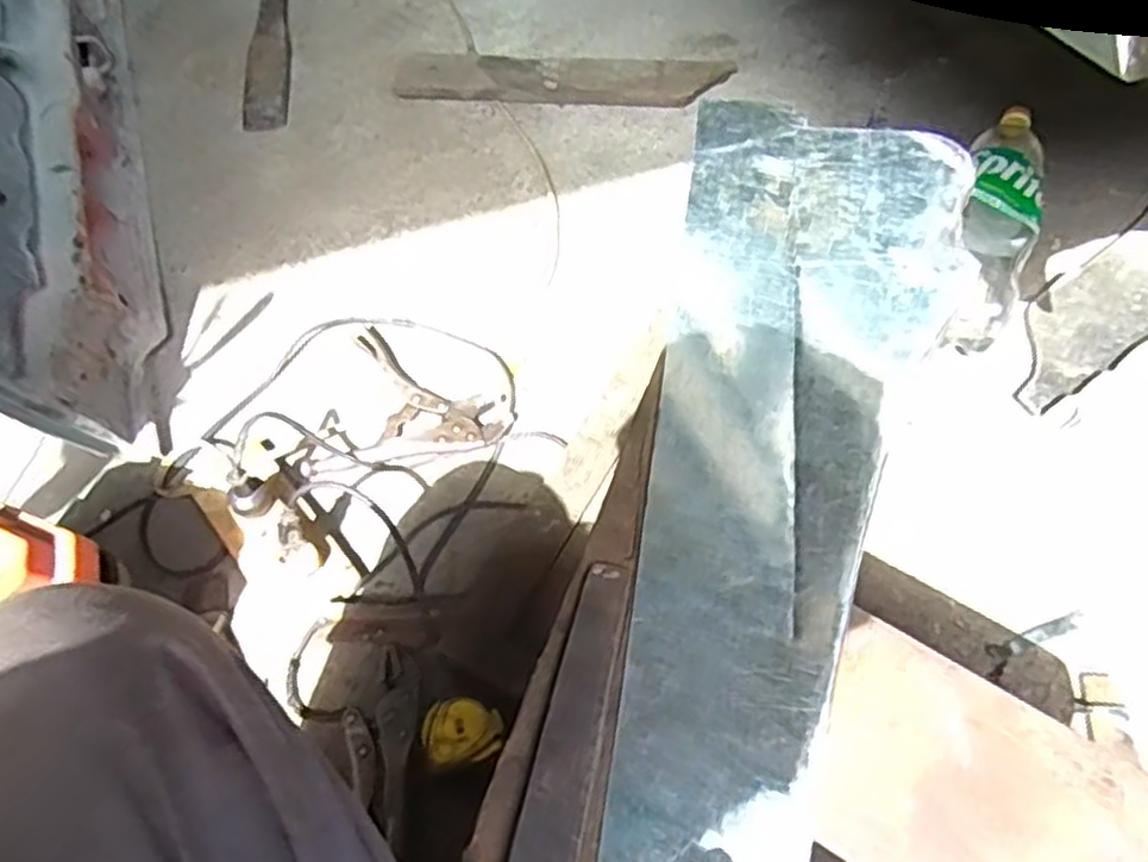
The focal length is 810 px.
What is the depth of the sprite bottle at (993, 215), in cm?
86.6
